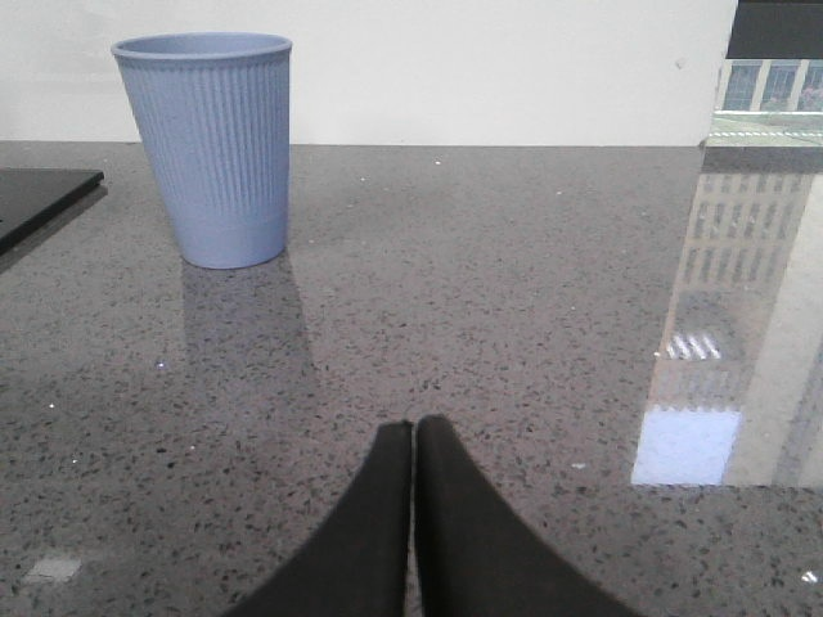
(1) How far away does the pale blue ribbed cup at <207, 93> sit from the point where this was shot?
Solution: Roughly 27.8 centimeters.
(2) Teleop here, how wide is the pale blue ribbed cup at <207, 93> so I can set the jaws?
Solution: Roughly 6.7 centimeters.
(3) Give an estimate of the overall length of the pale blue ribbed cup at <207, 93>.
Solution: Roughly 12.4 centimeters.
